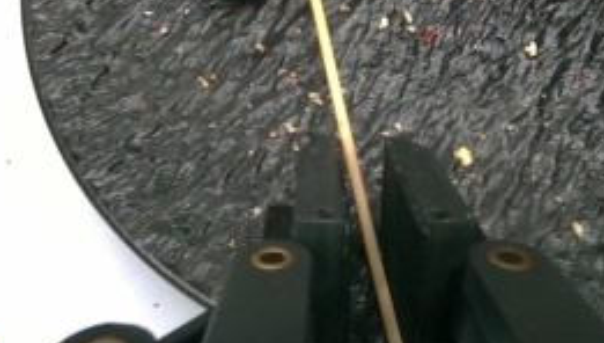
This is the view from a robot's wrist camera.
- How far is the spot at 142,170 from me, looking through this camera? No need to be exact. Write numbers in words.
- one hundred seventeen millimetres
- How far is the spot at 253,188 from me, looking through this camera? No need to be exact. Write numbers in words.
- one hundred eighteen millimetres
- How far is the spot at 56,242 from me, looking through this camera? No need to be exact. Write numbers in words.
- one hundred thirty-six millimetres
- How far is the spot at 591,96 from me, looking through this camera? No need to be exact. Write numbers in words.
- one hundred twenty-two millimetres
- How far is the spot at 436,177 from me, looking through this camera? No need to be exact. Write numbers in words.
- eighty-six millimetres
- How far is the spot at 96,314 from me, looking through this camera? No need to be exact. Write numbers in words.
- one hundred thirty-one millimetres
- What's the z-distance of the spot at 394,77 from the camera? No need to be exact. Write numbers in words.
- one hundred twenty-eight millimetres
